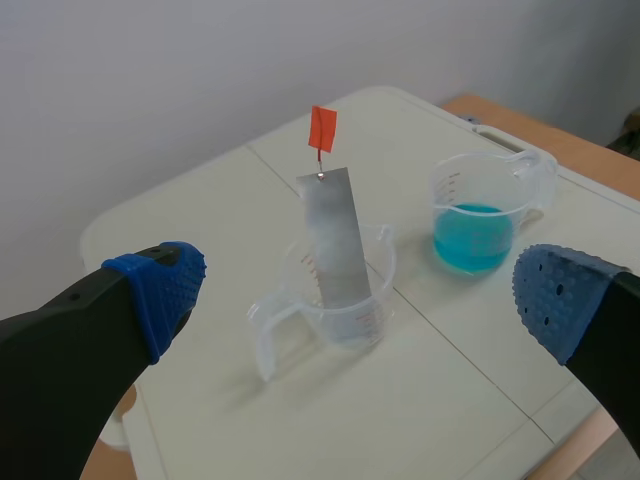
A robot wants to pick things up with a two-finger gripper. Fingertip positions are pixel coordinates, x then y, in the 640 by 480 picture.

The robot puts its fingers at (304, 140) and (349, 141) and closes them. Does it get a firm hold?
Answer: Yes

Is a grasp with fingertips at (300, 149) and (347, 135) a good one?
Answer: Yes

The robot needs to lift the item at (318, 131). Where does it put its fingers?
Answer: [[302, 150], [346, 135]]

